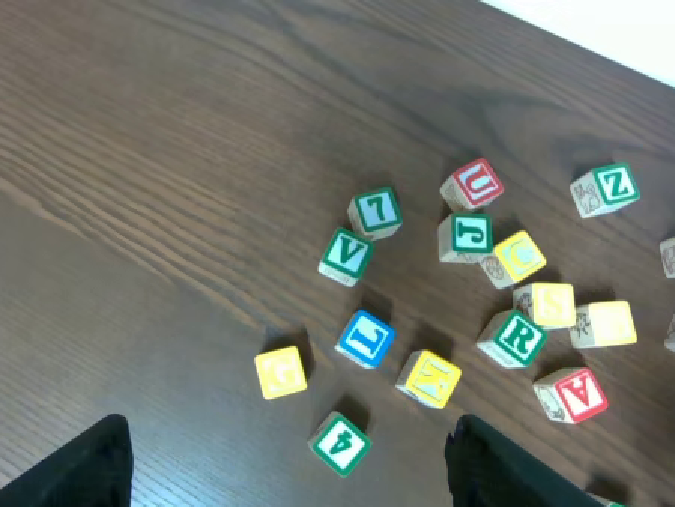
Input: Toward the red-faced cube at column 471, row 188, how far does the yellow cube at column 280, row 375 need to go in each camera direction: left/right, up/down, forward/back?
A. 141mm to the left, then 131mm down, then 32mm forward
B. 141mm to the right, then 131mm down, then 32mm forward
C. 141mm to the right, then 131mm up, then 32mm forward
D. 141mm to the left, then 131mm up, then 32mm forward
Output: C
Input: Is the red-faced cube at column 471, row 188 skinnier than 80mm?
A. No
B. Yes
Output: B
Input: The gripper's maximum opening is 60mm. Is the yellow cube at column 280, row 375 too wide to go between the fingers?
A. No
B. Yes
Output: A
